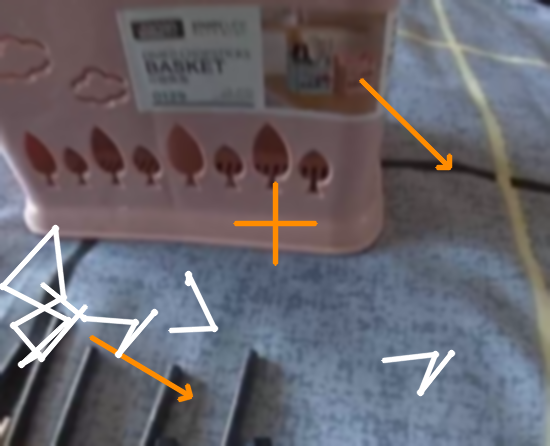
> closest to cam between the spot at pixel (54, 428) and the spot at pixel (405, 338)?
the spot at pixel (54, 428)
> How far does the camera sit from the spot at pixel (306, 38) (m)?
0.123 m
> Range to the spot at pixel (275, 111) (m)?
0.142 m
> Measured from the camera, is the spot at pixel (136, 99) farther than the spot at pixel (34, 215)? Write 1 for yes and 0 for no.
0
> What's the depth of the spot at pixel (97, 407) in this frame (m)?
0.128 m
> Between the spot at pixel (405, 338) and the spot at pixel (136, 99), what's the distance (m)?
0.110 m
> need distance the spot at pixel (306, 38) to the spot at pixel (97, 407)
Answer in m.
0.120 m
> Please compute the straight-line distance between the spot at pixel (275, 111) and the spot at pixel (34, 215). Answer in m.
0.110 m
